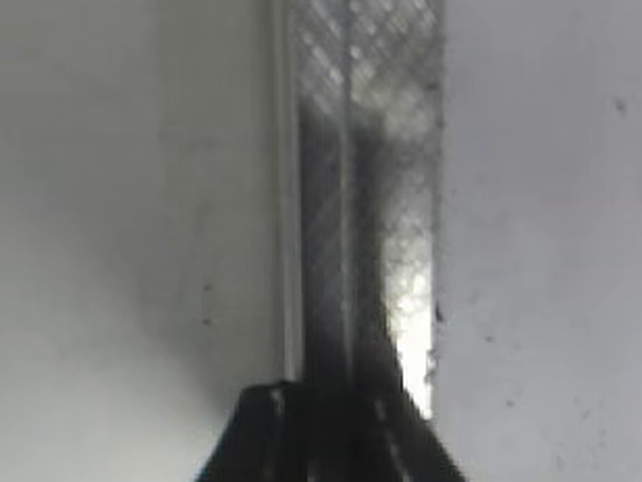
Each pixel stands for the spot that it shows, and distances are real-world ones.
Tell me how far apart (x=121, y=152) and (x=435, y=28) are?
3.7 cm

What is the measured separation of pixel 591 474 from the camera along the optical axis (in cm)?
12.9

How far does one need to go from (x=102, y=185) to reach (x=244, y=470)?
37mm

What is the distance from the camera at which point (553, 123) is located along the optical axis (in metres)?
0.11

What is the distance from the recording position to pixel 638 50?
4.31 inches

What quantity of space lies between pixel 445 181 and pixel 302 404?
0.03 m

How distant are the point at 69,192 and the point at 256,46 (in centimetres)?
2.7

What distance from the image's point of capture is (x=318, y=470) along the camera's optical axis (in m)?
0.12

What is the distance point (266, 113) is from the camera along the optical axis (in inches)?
4.29

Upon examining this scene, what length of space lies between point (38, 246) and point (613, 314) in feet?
0.22

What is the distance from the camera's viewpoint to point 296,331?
0.12 metres

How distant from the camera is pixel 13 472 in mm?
125

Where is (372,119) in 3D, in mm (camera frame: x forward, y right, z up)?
(107, 5, 13)

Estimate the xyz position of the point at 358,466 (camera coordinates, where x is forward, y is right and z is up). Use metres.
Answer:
(0.103, 0.004, -0.022)

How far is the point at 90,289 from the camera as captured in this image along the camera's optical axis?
118mm

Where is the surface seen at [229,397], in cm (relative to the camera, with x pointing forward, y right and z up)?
(12.6, -1.1, -1.9)

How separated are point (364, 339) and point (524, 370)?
0.067 feet

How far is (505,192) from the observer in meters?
0.11
